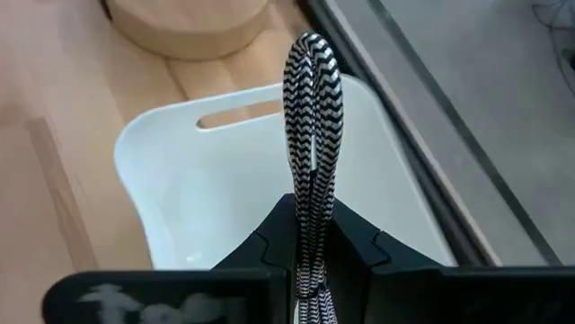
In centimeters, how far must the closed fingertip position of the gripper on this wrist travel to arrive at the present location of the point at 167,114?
8.2

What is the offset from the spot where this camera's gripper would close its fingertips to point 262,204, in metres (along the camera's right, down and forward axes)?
(-0.027, 0.014, 0.104)

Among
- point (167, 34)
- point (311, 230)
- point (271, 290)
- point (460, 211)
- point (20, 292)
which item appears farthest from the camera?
point (460, 211)

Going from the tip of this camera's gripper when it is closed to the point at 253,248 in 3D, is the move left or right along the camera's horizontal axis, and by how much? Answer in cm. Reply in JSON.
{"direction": "left", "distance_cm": 1.8}

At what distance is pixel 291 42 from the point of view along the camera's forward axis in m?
0.268

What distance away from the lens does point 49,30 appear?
8.56 inches

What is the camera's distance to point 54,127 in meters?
0.196

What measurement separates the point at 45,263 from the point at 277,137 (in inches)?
6.27

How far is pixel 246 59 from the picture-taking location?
252mm

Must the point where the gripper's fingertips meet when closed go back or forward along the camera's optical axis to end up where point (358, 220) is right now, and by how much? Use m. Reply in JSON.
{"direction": "back", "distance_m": 0.027}

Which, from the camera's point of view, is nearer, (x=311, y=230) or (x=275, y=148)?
(x=311, y=230)

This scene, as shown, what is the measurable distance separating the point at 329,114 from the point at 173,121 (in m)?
0.093

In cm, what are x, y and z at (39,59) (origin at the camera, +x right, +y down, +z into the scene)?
(-17.7, -7.2, 20.8)

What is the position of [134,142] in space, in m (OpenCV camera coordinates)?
(-0.068, -0.008, 0.131)

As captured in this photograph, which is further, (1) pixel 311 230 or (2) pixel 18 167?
(2) pixel 18 167

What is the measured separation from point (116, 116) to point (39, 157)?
0.052 meters

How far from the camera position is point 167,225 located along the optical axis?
0.193m

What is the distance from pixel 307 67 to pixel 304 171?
0.092 feet

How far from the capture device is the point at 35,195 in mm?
181

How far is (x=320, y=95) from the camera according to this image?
0.075 m

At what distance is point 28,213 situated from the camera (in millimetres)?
177

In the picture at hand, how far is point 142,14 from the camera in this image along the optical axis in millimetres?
204

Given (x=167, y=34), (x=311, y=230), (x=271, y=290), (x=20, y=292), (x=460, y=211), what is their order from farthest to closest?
(x=460, y=211), (x=167, y=34), (x=20, y=292), (x=311, y=230), (x=271, y=290)

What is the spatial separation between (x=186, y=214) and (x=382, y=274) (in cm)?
16.8

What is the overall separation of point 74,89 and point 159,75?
0.059 meters

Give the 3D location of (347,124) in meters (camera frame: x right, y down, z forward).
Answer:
(0.040, -0.023, 0.194)

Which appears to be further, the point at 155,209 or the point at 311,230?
the point at 155,209
